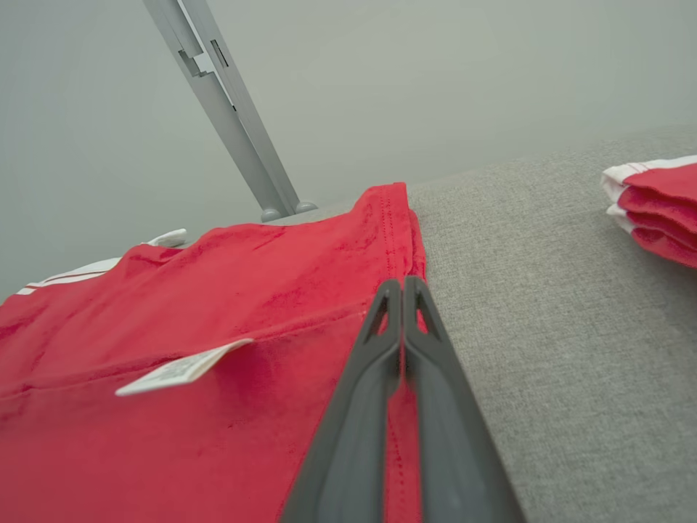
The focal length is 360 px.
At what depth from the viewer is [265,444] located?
14.9cm

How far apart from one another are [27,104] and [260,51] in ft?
1.28

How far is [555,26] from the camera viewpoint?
0.46 m

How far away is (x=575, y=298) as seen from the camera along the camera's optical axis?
16.2 cm

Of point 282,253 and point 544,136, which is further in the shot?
point 544,136

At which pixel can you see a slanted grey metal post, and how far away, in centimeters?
(230, 116), 58.0 centimeters

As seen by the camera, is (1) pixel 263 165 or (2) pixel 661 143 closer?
(2) pixel 661 143

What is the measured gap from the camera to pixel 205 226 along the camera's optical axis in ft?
2.35

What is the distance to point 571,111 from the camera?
524 millimetres

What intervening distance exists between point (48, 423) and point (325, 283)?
156mm

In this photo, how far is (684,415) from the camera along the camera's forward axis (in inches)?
4.38

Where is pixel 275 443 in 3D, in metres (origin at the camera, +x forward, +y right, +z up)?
(0.148, -0.029, -0.073)

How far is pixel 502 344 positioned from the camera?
0.16 metres

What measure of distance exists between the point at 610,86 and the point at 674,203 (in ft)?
1.65

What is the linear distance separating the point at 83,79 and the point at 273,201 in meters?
0.33

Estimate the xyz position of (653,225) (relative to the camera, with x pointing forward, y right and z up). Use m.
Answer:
(0.146, 0.138, 0.016)

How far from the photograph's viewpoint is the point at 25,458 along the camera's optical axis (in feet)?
0.58

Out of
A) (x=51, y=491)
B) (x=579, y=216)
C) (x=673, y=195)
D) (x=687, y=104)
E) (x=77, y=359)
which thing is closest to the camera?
(x=673, y=195)
